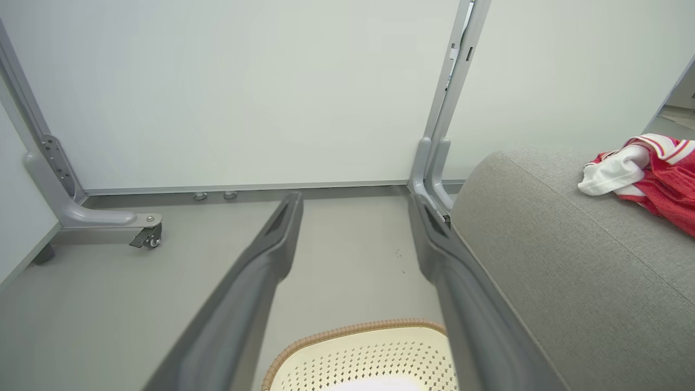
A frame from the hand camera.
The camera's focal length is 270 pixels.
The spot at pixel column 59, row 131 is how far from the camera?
I'd say 58.4 cm.

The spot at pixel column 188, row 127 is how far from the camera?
I'd say 65.1 cm.

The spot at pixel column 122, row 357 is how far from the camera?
I'd say 45.8 cm.

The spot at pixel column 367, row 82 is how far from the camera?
I'd say 68.9 cm.

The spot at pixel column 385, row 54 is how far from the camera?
I'd say 65.8 cm.

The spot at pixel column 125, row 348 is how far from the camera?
I'd say 47.0 cm.

